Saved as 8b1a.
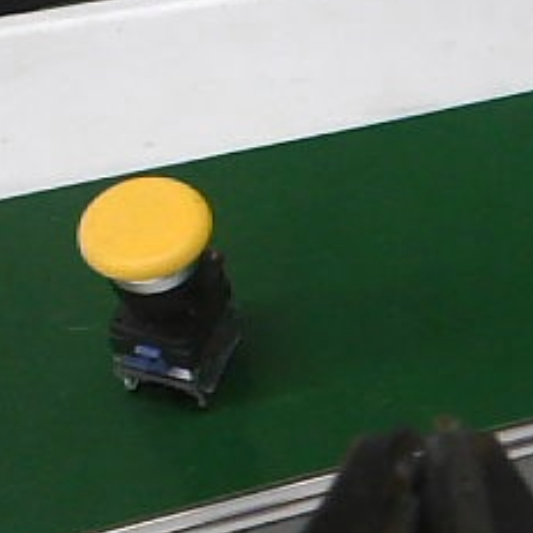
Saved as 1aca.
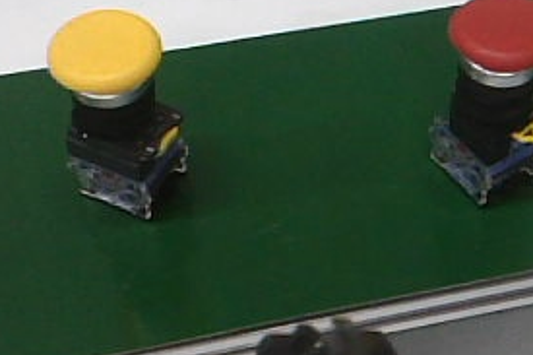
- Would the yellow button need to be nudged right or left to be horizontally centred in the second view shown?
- Right.
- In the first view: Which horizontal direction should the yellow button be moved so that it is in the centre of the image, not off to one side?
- Right.
